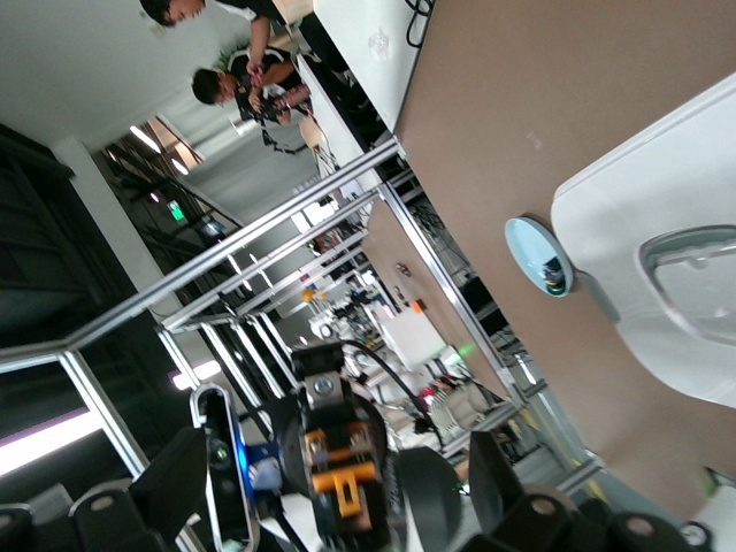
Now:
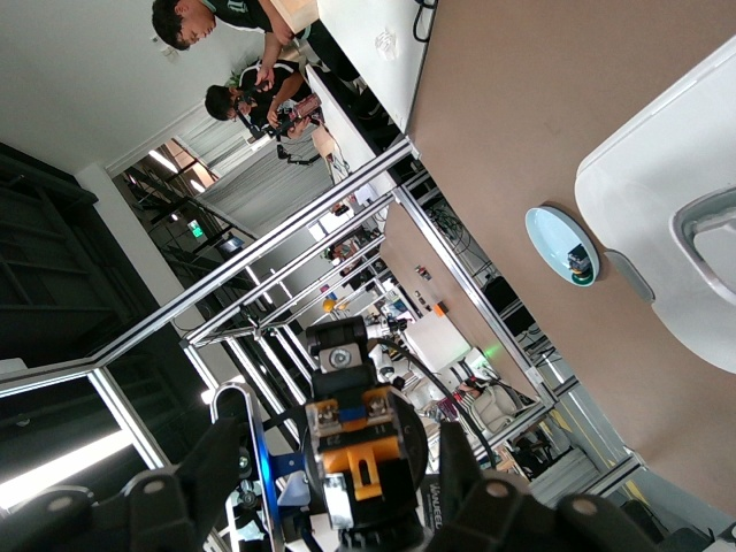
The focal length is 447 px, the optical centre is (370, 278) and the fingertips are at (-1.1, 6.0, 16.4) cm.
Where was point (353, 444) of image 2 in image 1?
[338, 469]
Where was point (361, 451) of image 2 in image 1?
[344, 474]
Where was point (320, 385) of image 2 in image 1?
[310, 418]
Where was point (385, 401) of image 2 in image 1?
[365, 433]
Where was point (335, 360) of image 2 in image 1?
[319, 387]
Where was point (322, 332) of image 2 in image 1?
[305, 357]
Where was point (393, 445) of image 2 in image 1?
[371, 470]
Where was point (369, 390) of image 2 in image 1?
[351, 423]
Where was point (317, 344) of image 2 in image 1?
[301, 367]
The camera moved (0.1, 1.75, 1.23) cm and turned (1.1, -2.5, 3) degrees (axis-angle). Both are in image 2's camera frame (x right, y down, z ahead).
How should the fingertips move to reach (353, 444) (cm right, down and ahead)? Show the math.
Match in image 1: (338, 469)
Lens distortion: small
Without the rotation = (338, 469) rotated by (-1.1, 2.5, -3) degrees = (368, 480)
Disparity in y = 480 − 444 = 36 px
Pixels from centre = 480 − 278 = 202 px
Depth = (focal length × move down − pixels from centre × move ahead) / disparity = (447 × 1.75 − 202 × 1.23) / 36 = (782.25 − 248.46) / 36 = 533.79 / 36 = 14.8 cm
Right of the camera = (x − centre x) × depth / focal length = (353 − 370) × 14.8 / 447 = -0.6 cm
Down from the camera = (y − centre y) × depth / focal length = (444 − 278) × 14.8 / 447 = 5.5 cm
From the fingertips = (right, down, depth) − fingertips = (-0.6, 5.5, 14.8) − (-1.1, 6.0, 16.4) = (0.5, -0.5, -1.6) cm
Between the fingers? yes
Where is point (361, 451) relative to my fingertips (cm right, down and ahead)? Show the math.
Match in image 1: (344, 474)
Lens distortion: small
Without the rotation = (344, 474) rotated by (-1.1, 2.5, -3) degrees = (374, 485)
Disparity in y = 485 − 451 = 34 px
Pixels from centre = 485 − 278 = 207 px
Depth = (focal length × move down − pixels from centre × move ahead) / disparity = (447 × 1.75 − 207 × 1.23) / 34 = (782.25 − 254.61) / 34 = 527.64 / 34 = 15.5 cm
Right of the camera = (x − centre x) × depth / focal length = (361 − 370) × 15.5 / 447 = -0.3 cm
Down from the camera = (y − centre y) × depth / focal length = (451 − 278) × 15.5 / 447 = 6.0 cm
From the fingertips = (right, down, depth) − fingertips = (-0.3, 6.0, 15.5) − (-1.1, 6.0, 16.4) = (0.8, 0.0, -0.9) cm
Between the fingers? yes
